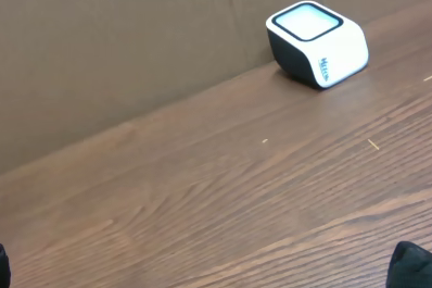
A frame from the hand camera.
Relative to the camera, the scanner at (317, 45) sits at a depth of 462 millimeters.
For the scanner at (317, 45), the width is 117 millimeters.
